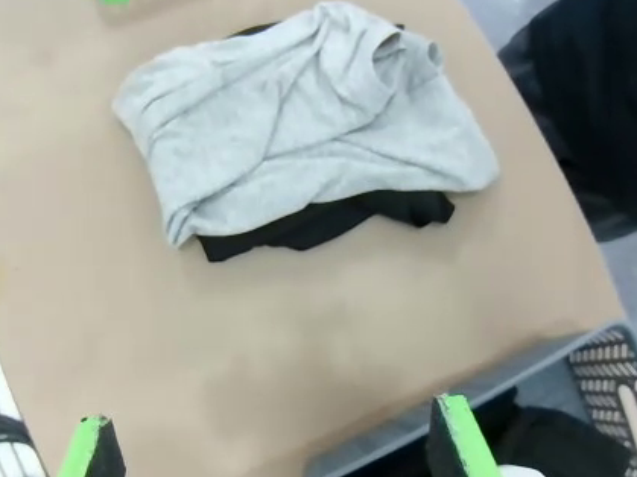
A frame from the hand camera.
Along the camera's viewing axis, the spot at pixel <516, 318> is 20.3 inches out.
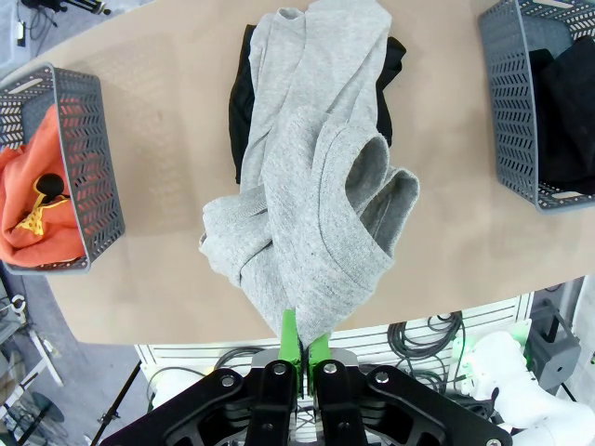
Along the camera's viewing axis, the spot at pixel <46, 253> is 15.8 inches out.
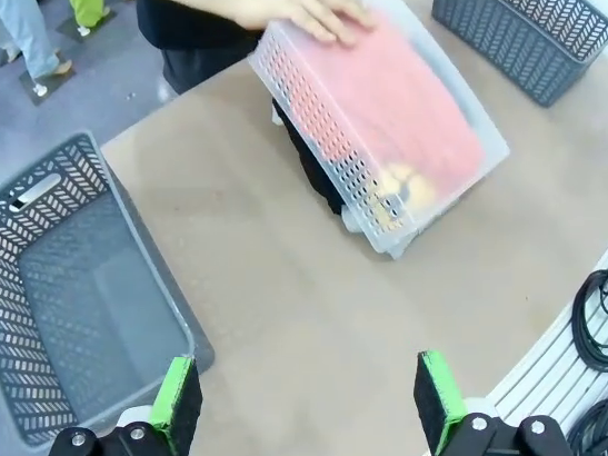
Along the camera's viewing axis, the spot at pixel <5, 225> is 16.8 inches out.
